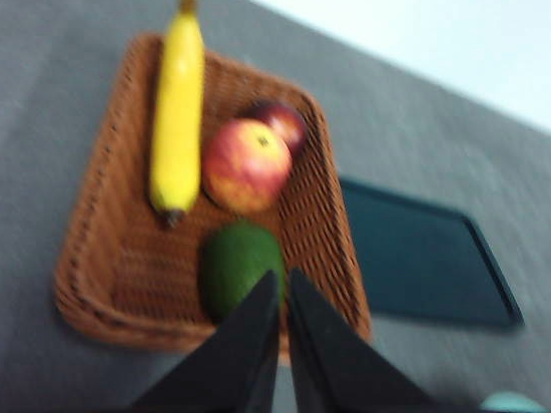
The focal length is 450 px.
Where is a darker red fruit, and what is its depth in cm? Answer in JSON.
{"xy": [282, 121], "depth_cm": 39.9}
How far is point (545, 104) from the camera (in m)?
0.930
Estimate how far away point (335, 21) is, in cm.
76.4
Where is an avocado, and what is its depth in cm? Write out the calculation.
Position in the image: (238, 266)
Opposite edges: (198, 282), (282, 253)
Apparent span = √((282 − 198)² + (282 − 253)²) = 89 px
Physical span ≈ 6.2 cm
Depth = focal length × physical span ÷ apparent span = 450 × 6.2 ÷ 89 = 31.3 cm
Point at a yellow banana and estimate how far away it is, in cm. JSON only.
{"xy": [178, 102], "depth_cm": 36.5}
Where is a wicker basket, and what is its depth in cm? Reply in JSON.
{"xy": [107, 264], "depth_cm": 28.9}
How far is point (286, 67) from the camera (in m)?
0.624
